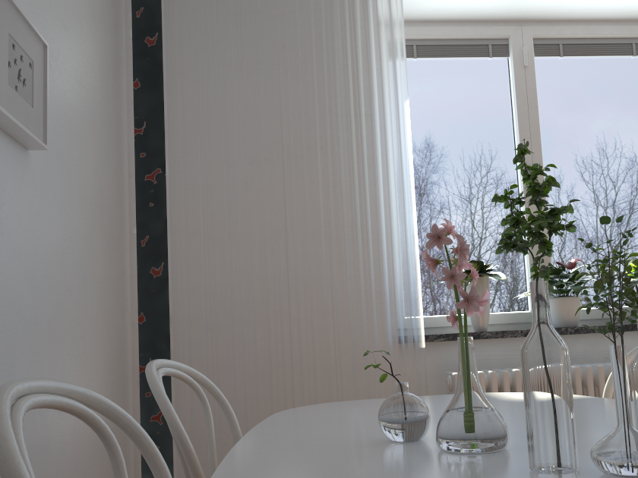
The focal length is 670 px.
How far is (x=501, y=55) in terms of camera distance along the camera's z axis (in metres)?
3.32

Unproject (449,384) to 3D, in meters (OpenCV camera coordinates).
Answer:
(0.52, 0.58, 2.66)

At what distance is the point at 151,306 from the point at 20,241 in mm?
1250

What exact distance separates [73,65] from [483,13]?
6.51ft

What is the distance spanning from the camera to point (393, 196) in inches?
113

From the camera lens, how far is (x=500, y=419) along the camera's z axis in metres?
0.96

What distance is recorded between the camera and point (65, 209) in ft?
6.42

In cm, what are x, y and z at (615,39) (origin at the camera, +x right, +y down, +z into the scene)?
(148, -100, 337)

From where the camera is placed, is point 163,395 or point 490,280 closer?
point 163,395

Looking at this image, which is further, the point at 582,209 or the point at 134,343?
the point at 582,209

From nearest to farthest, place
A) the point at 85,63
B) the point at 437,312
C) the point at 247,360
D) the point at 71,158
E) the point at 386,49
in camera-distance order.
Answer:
the point at 71,158 < the point at 85,63 < the point at 247,360 < the point at 386,49 < the point at 437,312

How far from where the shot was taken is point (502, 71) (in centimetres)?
333

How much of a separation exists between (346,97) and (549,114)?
3.61ft

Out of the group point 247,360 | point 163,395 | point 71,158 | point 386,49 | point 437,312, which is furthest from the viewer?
point 437,312

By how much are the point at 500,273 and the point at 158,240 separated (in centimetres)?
146

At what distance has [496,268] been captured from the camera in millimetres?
3178

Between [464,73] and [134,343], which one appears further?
[464,73]

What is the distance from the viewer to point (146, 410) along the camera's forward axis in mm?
2746

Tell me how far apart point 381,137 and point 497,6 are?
0.92 metres

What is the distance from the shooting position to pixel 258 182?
2.82m

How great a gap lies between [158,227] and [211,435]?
1483 mm

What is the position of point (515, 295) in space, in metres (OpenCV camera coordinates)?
(0.93, 0.27, 3.17)

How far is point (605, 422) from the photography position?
118 cm
